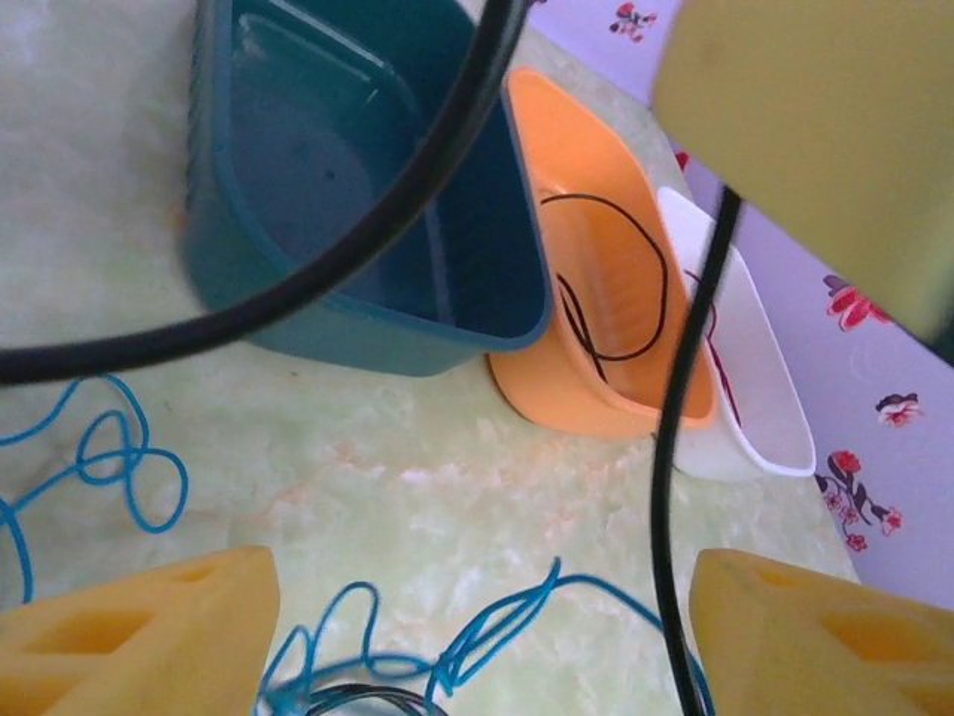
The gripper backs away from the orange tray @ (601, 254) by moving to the left.
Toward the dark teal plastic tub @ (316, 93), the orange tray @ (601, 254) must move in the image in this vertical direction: up.
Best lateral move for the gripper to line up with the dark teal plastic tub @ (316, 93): left.
